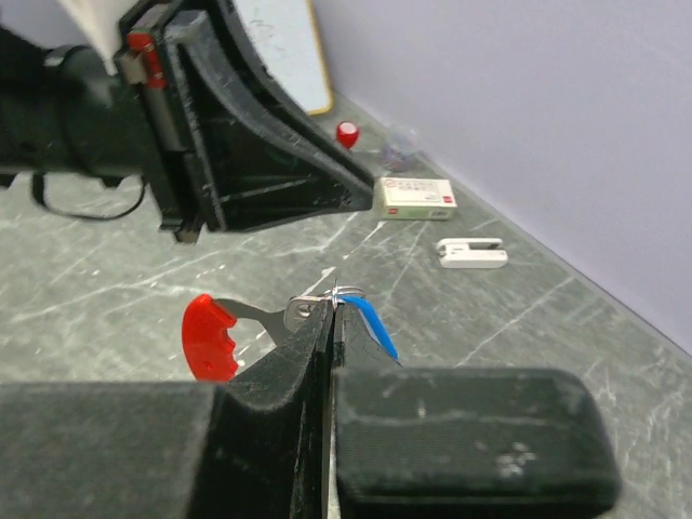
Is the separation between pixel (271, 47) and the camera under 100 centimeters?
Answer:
Yes.
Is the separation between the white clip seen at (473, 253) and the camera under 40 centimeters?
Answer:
No.
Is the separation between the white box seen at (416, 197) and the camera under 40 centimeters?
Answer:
No.
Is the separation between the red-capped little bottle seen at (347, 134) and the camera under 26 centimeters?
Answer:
No.
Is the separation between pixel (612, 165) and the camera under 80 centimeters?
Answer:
Yes.
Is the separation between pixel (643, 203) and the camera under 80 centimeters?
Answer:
Yes.
